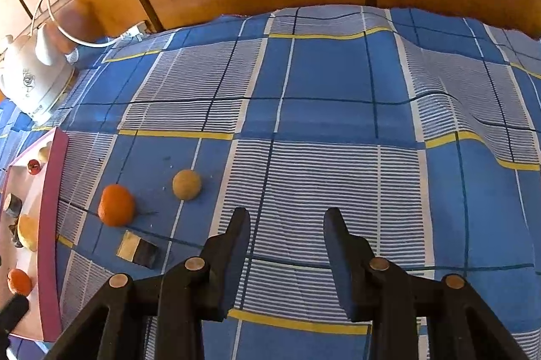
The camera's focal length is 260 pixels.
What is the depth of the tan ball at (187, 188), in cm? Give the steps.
Physical span: about 2.7 cm
Edge pixels: (187, 169), (187, 201)
Span in the image = 201 - 169 = 32 px
Depth = focal length * physical span / span in the image = 260 * 2.7 / 32 = 21.9 cm
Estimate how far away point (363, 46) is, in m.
0.283
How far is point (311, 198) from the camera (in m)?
0.203
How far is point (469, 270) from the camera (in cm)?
14.3
